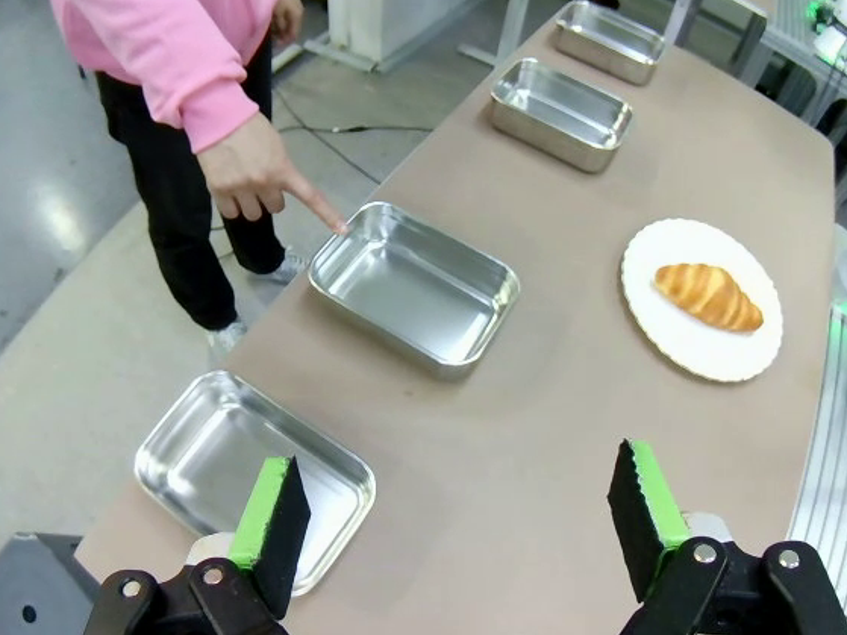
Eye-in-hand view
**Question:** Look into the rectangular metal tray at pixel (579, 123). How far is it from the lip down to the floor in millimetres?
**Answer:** 47

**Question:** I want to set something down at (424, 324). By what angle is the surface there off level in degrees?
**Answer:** 1

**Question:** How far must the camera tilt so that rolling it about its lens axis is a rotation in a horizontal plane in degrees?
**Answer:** 31

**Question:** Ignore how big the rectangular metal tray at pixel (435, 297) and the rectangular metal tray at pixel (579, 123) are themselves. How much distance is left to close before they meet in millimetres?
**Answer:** 224

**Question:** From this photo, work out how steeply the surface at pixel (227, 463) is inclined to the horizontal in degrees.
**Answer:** 1

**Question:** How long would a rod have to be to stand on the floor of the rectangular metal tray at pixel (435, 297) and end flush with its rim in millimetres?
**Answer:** 50

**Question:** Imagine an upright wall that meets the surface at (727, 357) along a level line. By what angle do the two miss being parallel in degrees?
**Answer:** 83

